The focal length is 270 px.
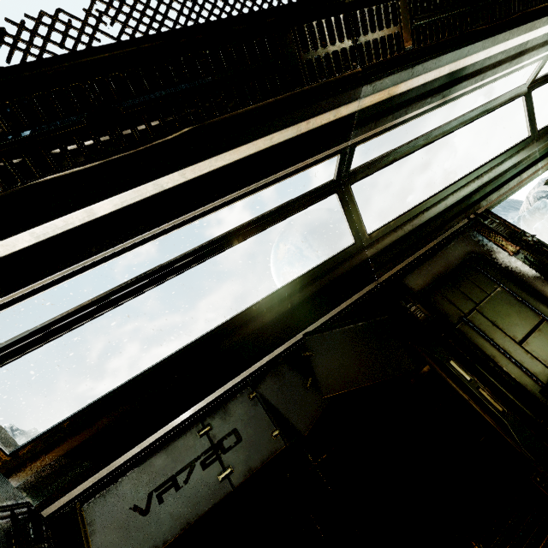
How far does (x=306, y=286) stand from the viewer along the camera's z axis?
282 cm

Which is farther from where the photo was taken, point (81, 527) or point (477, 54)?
point (477, 54)

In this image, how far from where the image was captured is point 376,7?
2.02m

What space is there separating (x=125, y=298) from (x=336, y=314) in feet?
6.70

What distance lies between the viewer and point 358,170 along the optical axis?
2.90 metres

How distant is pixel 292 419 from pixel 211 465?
76 cm

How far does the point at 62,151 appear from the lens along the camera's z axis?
1.40 meters

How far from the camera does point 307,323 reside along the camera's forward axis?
2857mm

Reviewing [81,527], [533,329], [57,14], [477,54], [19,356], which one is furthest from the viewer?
[533,329]

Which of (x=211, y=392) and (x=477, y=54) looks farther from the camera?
(x=477, y=54)

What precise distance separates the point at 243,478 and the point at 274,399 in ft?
2.09

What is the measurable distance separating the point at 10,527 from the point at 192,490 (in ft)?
3.79

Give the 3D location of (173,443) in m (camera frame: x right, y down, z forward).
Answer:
(-0.87, 1.46, 2.37)

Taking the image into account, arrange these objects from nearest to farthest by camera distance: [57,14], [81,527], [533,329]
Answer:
[57,14] < [81,527] < [533,329]

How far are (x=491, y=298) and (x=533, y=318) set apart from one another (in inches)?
17.1

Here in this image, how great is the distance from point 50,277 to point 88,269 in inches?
8.0

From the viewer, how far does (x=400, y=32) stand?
2162mm

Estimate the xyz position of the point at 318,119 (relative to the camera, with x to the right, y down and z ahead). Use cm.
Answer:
(34, -118, 209)

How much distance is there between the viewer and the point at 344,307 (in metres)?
3.03

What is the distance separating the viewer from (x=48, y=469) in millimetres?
2068

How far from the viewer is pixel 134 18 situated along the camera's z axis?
4.83 feet

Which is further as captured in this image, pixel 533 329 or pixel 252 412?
pixel 533 329

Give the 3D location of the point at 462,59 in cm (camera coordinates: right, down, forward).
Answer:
(181, -205, 262)
